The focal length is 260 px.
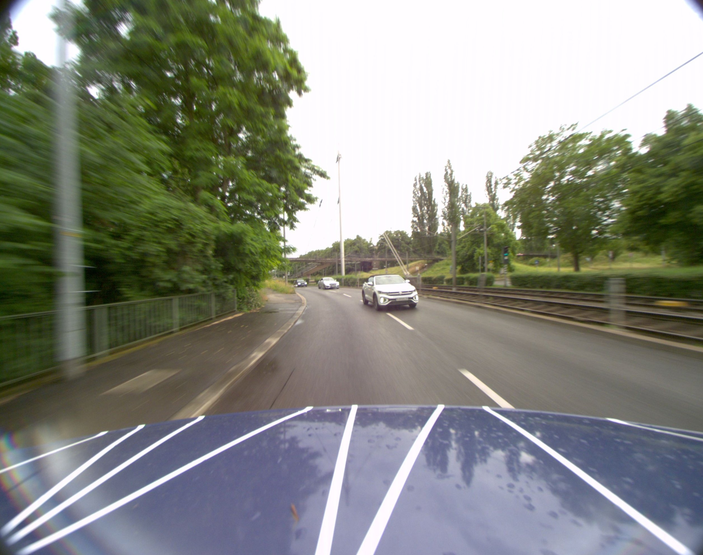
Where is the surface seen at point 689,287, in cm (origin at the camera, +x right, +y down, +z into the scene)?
(1308, 40, 968)

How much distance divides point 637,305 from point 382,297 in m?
10.3

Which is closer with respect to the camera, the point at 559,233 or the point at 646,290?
the point at 646,290

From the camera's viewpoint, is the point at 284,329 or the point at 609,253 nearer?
the point at 284,329

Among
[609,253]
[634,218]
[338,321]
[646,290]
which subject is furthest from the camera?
[609,253]

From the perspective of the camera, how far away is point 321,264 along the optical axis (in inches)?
2630

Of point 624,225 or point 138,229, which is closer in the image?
point 138,229

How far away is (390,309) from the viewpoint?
38.0ft

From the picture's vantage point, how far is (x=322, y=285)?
3187cm

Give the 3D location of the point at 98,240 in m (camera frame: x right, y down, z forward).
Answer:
(-5.66, -0.82, 5.80)

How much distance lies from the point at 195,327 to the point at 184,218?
10.7ft

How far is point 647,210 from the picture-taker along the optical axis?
58.8 feet

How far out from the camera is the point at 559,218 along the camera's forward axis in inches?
1011

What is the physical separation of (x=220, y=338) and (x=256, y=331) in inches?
41.7

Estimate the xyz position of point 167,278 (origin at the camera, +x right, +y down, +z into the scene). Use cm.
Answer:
(-498, 4, 699)

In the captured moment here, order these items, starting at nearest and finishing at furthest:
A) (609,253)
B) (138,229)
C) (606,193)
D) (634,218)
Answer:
(138,229) < (634,218) < (606,193) < (609,253)

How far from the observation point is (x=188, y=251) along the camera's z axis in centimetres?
723

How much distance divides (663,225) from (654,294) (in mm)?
11116

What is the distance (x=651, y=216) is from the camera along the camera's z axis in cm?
1831

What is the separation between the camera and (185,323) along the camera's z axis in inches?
296

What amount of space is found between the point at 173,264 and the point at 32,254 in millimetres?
4027

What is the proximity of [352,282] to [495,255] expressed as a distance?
3407cm

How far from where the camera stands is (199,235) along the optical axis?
7.30 metres
